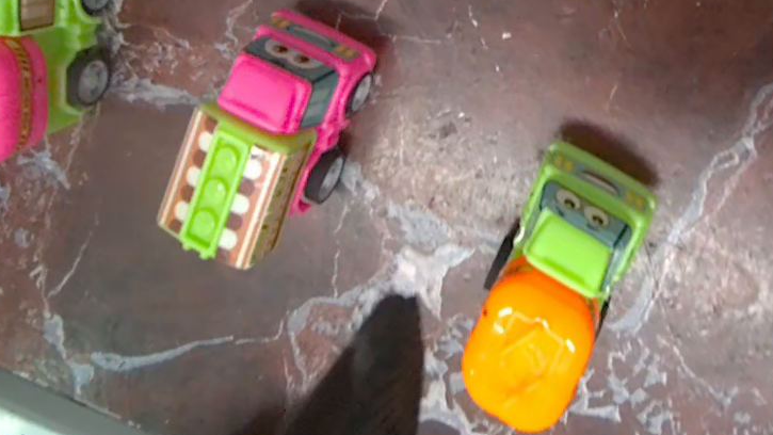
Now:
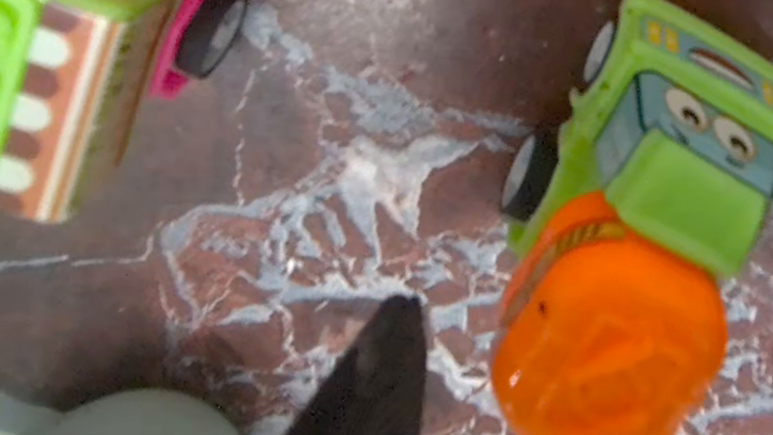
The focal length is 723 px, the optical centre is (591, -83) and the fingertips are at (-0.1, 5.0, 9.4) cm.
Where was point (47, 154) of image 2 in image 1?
[245, 227]
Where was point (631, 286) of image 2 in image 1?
[532, 297]
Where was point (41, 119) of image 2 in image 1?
[244, 208]
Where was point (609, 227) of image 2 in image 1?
[522, 268]
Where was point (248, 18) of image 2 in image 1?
[344, 170]
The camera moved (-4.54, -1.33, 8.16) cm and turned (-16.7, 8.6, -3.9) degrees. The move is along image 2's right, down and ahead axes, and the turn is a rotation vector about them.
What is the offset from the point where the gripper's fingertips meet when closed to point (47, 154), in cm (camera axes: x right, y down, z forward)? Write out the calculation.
In image 1: (245, 227)
Lens distortion: small, but non-square pixels can throw off triangulation
Depth ≈ 8.2 cm
Right of the camera ≈ -6.2 cm
Down from the camera ≈ 2.5 cm
From the fingertips = (right, down, depth) - fingertips = (-6.2, 2.5, 8.2) - (-0.1, 5.0, 9.4) = (-6.1, -2.5, -1.2) cm
Would the fingertips close on that exact spot? no
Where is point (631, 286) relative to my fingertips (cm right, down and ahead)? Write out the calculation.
In image 1: (532, 297)
Lens distortion: small
Corrected for the turn = (532, 297) rotated by (16.7, -8.6, 3.9) degrees = (414, 56)
Disparity in y = 56 - 286 = -230 px
Pixels from centre = 56 - (-83) = 139 px
Depth = (focal length * move down - pixels from centre * move ahead) / disparity = (723 * (-1.33) - 139 * 8.16) / (-230) = (-961.59 - 1134.24) / (-230) = -2095.83 / (-230) = 9.1 cm
Right of the camera ≈ 0.5 cm
Down from the camera ≈ 4.3 cm
From the fingertips = (right, down, depth) - fingertips = (0.5, 4.3, 9.1) - (-0.1, 5.0, 9.4) = (0.6, -0.7, -0.3) cm
Would the fingertips close on that exact spot? yes
